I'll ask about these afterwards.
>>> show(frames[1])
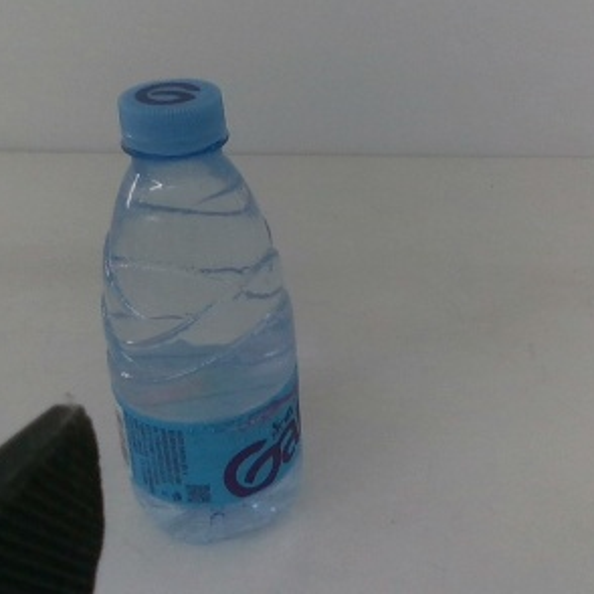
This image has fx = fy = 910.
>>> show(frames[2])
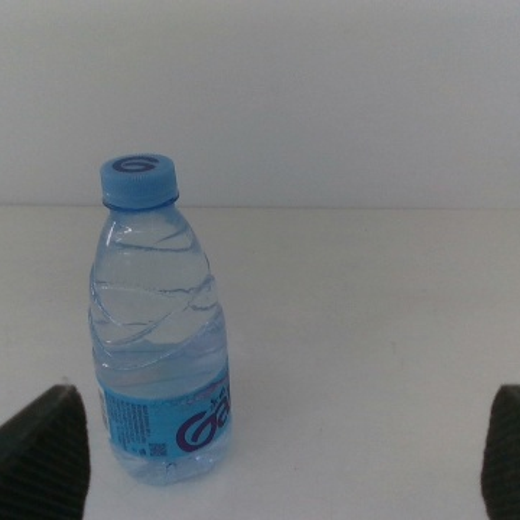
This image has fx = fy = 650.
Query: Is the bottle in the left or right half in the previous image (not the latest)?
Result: left
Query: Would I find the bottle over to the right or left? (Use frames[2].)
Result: left
